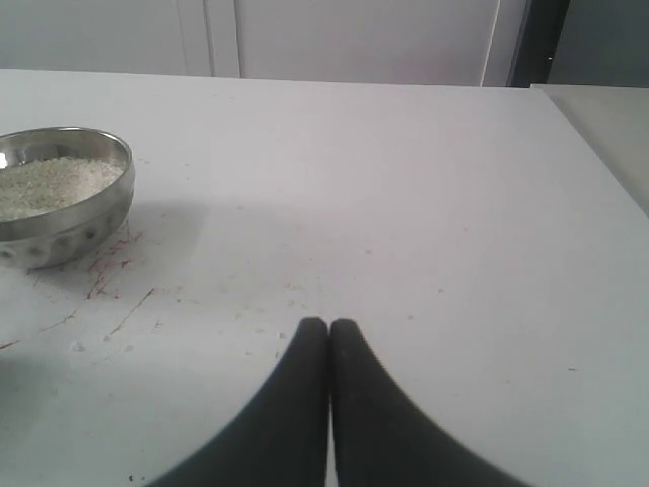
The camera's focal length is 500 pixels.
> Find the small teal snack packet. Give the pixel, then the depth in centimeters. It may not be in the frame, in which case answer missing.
missing
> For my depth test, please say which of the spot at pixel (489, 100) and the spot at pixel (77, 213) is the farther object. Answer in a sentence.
I think the spot at pixel (489, 100).
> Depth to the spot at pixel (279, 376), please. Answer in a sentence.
I'd estimate 8.7 cm.
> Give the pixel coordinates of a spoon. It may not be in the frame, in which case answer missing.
missing
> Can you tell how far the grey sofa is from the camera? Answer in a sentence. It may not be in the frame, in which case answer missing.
missing
